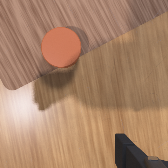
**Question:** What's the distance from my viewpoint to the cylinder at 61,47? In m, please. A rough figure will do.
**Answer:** 0.21 meters

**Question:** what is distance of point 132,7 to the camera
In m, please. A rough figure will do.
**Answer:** 0.24 meters

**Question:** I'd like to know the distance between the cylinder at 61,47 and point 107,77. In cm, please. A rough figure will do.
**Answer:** 7 centimeters

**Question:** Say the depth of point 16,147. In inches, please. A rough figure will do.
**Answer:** 10 inches

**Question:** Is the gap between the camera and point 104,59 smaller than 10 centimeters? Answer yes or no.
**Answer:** no

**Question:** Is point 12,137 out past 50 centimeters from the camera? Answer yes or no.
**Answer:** no

